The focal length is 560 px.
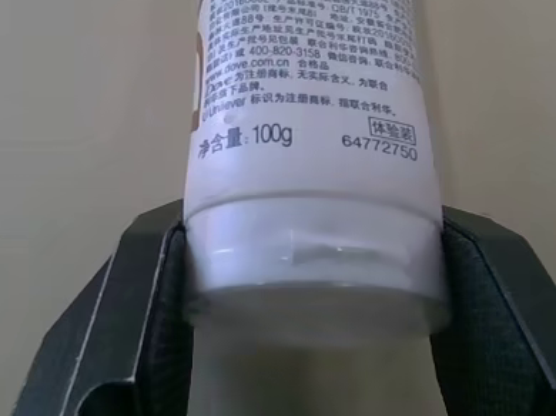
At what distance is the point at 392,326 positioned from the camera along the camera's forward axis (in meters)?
0.08

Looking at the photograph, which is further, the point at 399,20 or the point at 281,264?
the point at 399,20

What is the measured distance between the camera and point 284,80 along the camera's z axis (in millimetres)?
84

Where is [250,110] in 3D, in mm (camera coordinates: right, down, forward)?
(-4, -14, 83)

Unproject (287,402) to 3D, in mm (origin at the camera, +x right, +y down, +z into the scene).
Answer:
(2, 33, 97)

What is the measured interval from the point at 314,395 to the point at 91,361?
4.8 cm

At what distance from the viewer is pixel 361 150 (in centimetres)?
8.0

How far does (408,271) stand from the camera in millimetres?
74

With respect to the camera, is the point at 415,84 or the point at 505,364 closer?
the point at 505,364

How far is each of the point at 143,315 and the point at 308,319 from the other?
0.03m

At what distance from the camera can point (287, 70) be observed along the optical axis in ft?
0.28

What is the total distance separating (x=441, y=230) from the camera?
0.08 m

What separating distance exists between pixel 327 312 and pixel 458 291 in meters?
0.02

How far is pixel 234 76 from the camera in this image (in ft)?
0.29

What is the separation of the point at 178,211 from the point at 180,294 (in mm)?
16

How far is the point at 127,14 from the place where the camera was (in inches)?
5.53

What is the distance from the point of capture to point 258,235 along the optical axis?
74 millimetres

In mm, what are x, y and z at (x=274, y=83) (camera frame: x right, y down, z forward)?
(-1, -19, 84)
